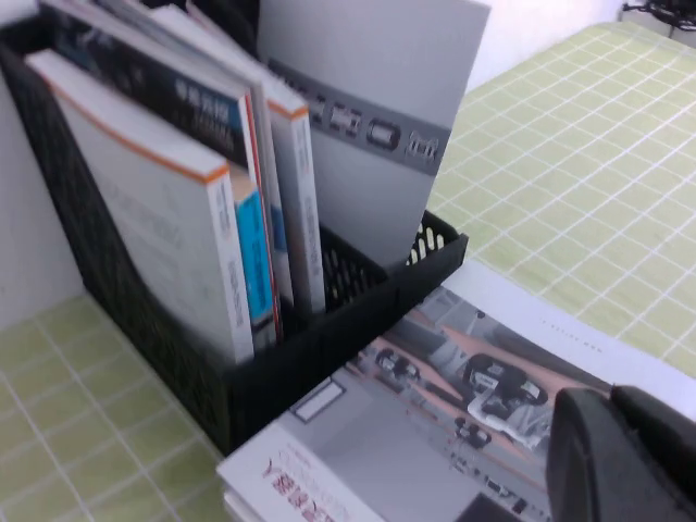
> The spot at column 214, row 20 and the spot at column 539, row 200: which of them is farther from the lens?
spot at column 539, row 200
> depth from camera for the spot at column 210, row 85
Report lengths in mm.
350
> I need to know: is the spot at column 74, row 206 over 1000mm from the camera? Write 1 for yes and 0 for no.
0
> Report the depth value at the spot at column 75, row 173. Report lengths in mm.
464
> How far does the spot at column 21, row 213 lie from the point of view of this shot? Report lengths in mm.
553
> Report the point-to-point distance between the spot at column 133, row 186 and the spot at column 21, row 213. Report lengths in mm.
215
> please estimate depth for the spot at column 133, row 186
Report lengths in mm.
393
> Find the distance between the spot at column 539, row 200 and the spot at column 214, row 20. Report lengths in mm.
418
